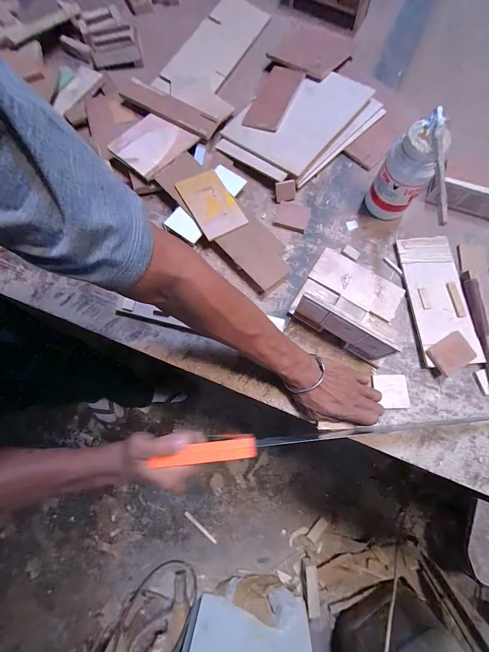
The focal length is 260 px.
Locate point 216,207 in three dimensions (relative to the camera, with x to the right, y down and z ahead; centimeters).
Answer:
(-4.6, -20.6, 47.2)

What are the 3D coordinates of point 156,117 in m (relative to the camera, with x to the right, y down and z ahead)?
(-0.164, -0.395, 0.525)

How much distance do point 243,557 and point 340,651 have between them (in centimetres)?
39.1

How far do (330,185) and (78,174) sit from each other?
18.61 inches

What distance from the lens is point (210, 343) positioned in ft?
1.406

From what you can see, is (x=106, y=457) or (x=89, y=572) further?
(x=89, y=572)

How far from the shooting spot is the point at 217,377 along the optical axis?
1.357 feet

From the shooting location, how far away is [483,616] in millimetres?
790

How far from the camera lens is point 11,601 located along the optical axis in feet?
3.152

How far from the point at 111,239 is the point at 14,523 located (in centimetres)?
141.4

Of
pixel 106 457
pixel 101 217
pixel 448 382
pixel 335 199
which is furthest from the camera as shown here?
pixel 335 199

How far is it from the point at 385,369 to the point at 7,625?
5.158ft

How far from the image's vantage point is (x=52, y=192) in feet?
0.510

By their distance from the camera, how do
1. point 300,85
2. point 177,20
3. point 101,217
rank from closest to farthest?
point 101,217
point 300,85
point 177,20

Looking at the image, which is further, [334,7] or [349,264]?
[334,7]

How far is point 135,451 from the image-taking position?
29.8 centimetres

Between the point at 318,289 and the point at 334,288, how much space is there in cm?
2.7

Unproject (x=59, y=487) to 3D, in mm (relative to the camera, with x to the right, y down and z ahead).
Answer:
(-219, 194, 315)

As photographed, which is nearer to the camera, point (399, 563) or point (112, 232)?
point (112, 232)

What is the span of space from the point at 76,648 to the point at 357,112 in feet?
5.785

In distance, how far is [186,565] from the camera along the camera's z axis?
942 mm

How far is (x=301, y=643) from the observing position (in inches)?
29.50

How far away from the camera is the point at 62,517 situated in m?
1.016
